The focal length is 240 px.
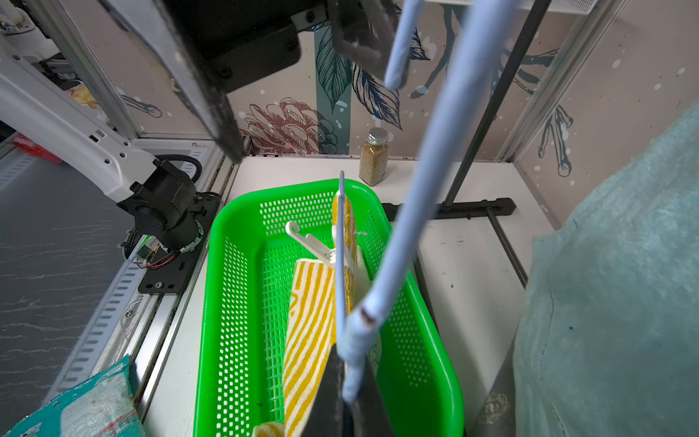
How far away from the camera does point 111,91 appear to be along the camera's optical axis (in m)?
0.57

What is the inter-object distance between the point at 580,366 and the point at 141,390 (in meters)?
0.48

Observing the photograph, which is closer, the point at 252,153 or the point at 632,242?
the point at 632,242

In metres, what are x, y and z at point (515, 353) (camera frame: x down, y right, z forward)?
(0.148, 0.194, 0.283)

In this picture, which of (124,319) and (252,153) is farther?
(252,153)

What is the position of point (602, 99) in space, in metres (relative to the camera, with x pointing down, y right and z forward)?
(-0.211, 0.499, 0.477)

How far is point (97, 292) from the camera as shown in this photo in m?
0.40

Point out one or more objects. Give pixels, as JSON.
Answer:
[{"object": "white clothespin", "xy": [312, 241]}, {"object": "blue hanger", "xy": [401, 235]}]

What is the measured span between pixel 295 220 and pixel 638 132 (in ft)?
2.03

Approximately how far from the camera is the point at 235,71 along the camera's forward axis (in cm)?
13.5

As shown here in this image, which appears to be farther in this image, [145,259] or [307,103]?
[307,103]

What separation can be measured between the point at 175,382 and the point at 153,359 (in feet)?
0.17

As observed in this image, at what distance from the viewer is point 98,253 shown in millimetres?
440

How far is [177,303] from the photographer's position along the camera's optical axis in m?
0.40

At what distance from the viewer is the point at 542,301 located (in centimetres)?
27.8

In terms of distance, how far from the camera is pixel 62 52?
19.46 inches

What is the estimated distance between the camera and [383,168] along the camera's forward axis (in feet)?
1.83

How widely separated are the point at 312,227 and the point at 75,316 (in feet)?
1.26
